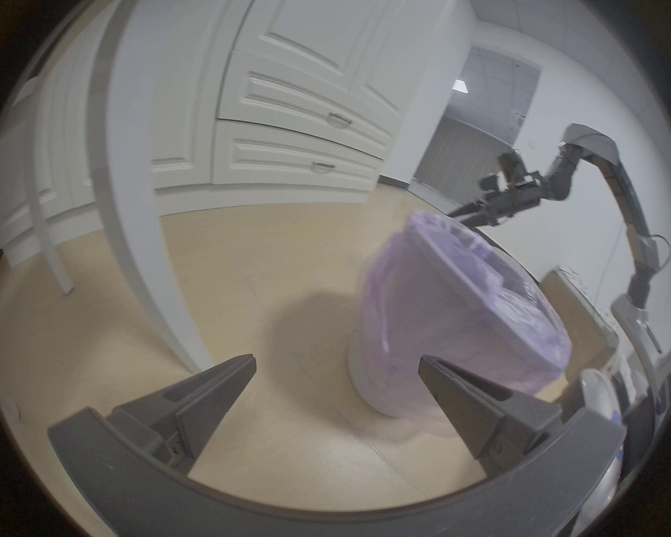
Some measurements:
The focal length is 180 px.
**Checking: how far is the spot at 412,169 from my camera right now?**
around 207.9 cm

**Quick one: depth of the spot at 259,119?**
around 38.2 cm

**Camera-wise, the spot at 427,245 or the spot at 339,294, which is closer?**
the spot at 427,245

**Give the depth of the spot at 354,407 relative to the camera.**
around 22.6 cm

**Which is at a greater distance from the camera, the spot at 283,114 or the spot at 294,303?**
the spot at 283,114

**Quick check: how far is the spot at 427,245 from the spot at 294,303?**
around 27.5 cm

